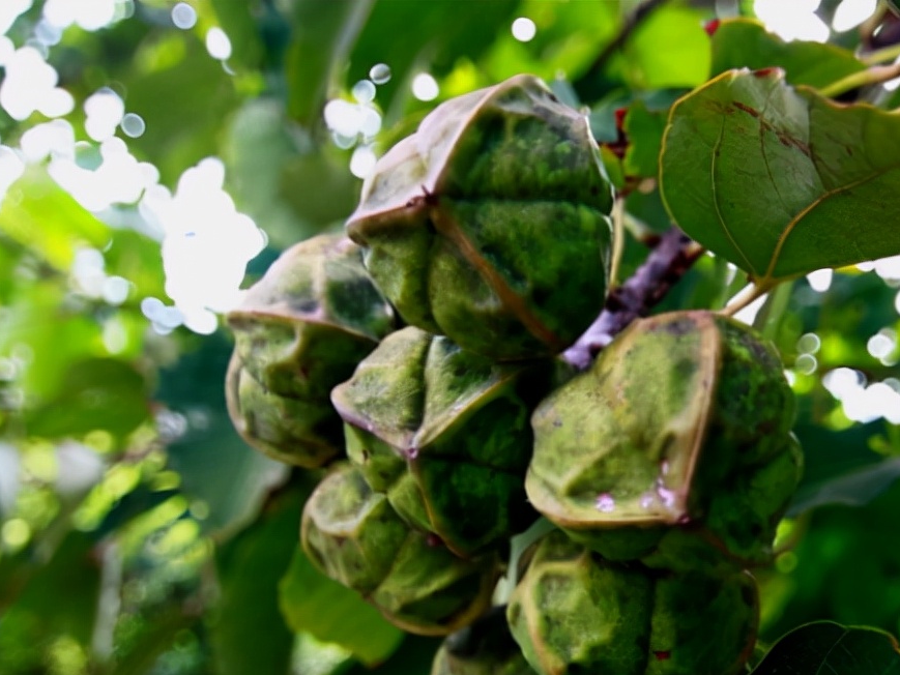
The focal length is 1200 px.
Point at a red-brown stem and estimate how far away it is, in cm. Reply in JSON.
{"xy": [637, 294], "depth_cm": 24.2}
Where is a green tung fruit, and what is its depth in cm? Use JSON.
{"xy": [493, 222], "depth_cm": 20.0}
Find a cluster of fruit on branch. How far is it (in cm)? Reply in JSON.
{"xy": [520, 427], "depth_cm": 21.7}
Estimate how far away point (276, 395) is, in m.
0.241
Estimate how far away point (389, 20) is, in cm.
35.1
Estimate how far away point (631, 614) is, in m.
0.200
